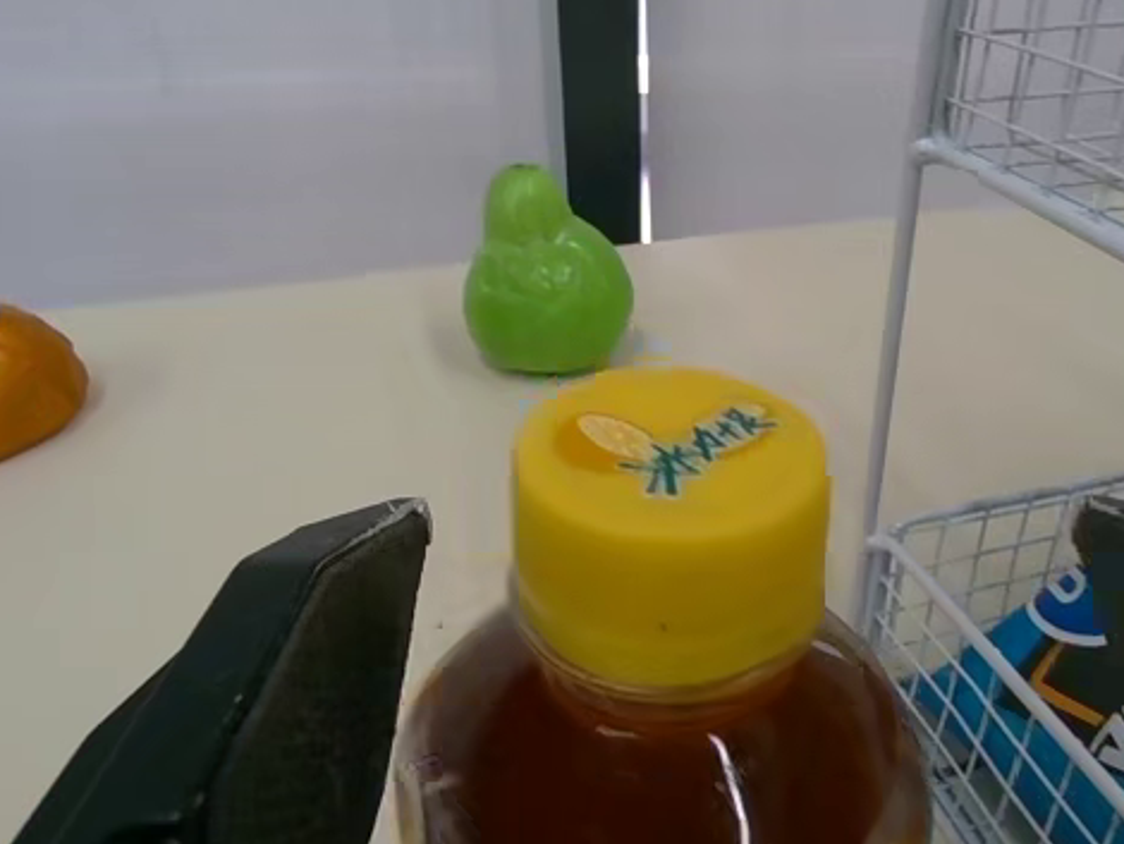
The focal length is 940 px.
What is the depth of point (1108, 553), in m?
0.095
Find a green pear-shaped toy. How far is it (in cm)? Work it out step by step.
Pixel: (546, 278)
Edge pixels: (529, 374), (570, 209)
Size in pixels = √((570 - 529)² + (374 - 209)²) = 170 px
True size ≈ 7.4 cm
Depth = focal length · true size / size in pixels = 940 · 7.4 / 170 = 40.9 cm
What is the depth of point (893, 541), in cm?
22.4
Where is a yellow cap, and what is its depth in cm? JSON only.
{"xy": [673, 546], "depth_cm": 6.9}
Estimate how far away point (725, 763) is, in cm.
8.7
